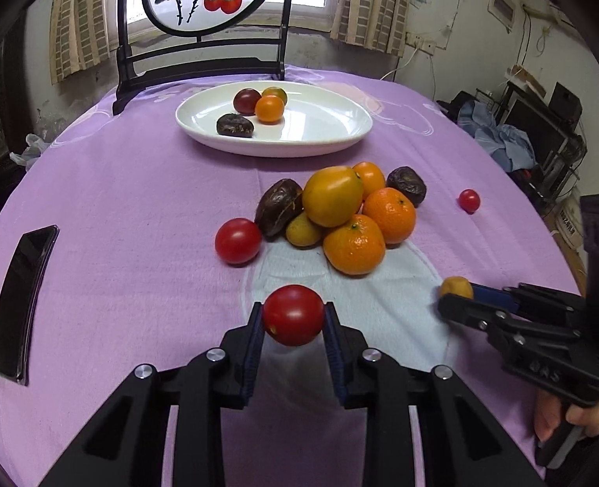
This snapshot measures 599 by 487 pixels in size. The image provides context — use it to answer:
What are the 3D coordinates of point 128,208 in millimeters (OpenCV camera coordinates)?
(-155, -33, 178)

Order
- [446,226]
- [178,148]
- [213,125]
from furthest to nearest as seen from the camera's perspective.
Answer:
[213,125]
[178,148]
[446,226]

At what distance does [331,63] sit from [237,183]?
1088 mm

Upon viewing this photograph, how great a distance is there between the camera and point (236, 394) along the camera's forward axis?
0.063 m

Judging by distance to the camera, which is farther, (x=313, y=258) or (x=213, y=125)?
(x=213, y=125)

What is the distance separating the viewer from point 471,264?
192 mm

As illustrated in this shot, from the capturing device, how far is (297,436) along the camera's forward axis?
3.86 inches

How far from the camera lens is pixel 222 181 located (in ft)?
0.692

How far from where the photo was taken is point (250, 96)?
0.911 feet

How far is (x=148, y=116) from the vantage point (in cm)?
29.4

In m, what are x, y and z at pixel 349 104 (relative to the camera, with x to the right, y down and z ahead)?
(0.079, -0.215, 0.322)

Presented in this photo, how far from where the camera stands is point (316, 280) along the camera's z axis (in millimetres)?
161

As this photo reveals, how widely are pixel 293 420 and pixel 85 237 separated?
21.9cm

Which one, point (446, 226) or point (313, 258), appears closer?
point (313, 258)

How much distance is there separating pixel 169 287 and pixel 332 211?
117mm

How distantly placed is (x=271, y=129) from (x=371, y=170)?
14.3 centimetres

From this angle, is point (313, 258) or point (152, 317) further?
point (313, 258)

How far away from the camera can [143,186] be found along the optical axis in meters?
0.196

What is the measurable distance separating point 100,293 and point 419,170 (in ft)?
1.199

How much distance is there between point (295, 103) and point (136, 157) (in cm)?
25.4

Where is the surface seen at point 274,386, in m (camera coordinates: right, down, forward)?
(-0.013, 0.078, 0.115)

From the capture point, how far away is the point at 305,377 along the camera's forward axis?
120 mm

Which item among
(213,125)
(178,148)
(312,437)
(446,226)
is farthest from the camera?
(213,125)
